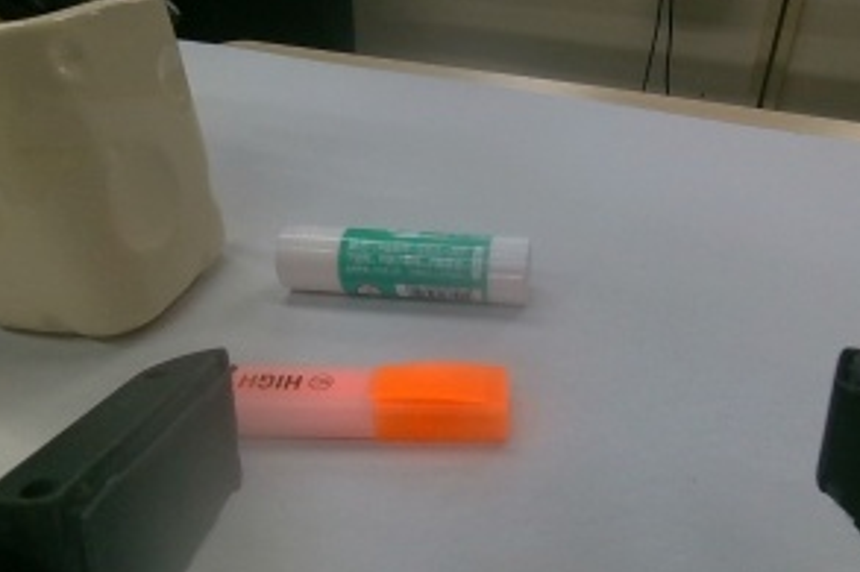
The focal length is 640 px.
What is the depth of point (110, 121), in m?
0.196
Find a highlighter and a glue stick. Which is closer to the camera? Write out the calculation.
Highlighter: pixel (371, 403), depth: about 18.4 cm
Glue stick: pixel (406, 262), depth: about 23.5 cm
Compare the depths: 18.4 < 23.5
Closer to the camera: highlighter
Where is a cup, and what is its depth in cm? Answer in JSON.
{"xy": [39, 156], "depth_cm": 18.4}
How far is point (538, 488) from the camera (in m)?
0.175
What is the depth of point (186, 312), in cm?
24.7
